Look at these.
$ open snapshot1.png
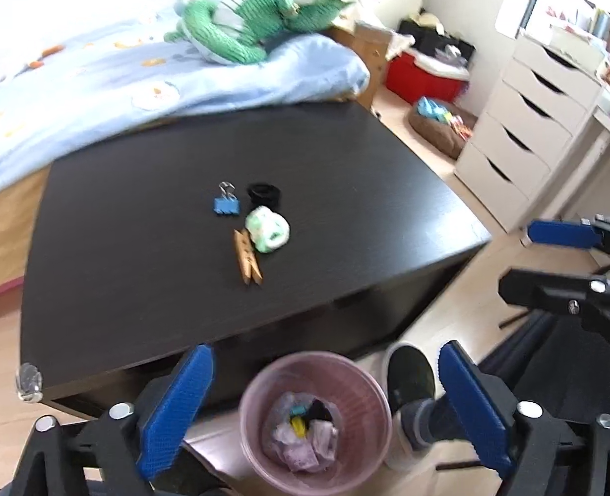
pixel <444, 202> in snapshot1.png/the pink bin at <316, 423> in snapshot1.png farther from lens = pink bin at <316, 423> in snapshot1.png
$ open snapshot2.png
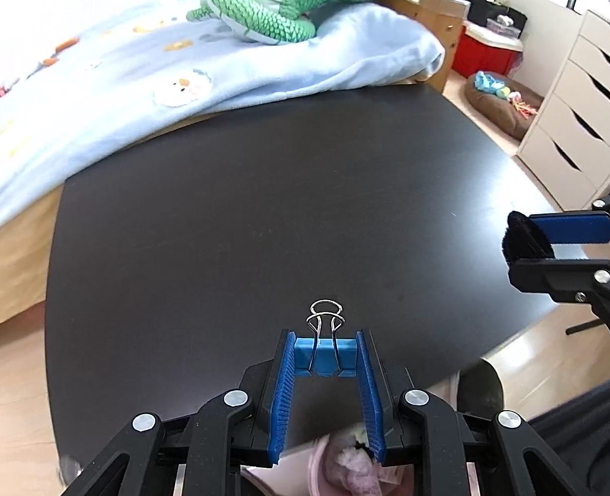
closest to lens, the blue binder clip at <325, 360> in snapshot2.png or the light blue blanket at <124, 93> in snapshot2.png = blue binder clip
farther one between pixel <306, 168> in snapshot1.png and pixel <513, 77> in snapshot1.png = pixel <513, 77> in snapshot1.png
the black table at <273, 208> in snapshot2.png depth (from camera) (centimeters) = 28.6
